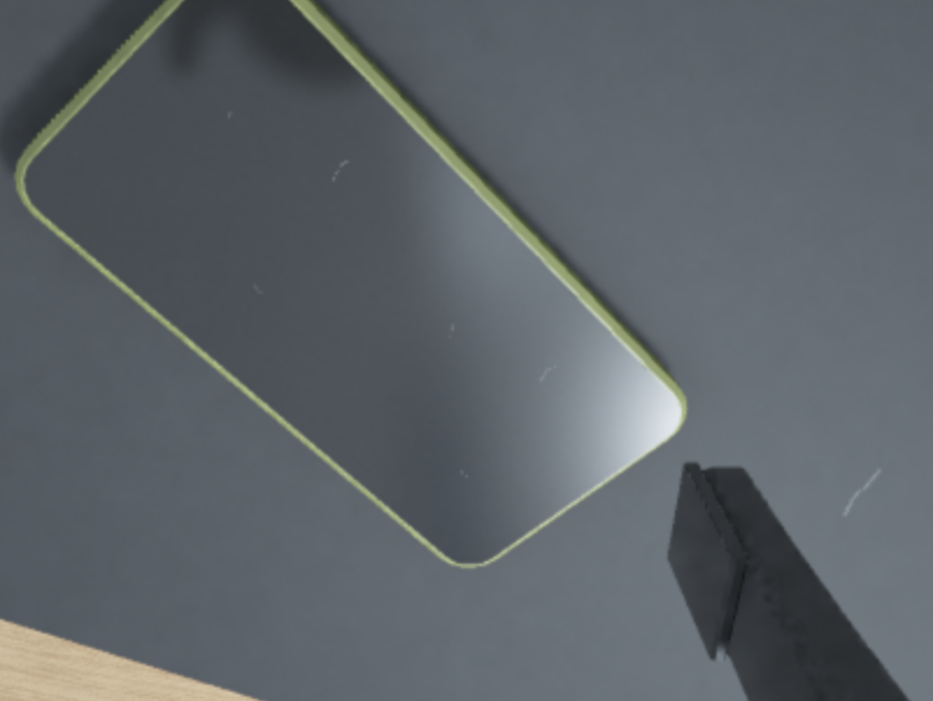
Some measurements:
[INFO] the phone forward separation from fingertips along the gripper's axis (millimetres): 100
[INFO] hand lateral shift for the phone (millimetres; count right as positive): 4
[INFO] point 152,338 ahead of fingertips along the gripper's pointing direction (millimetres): 109
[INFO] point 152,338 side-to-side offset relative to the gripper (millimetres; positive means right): -38
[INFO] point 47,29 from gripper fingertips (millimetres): 124
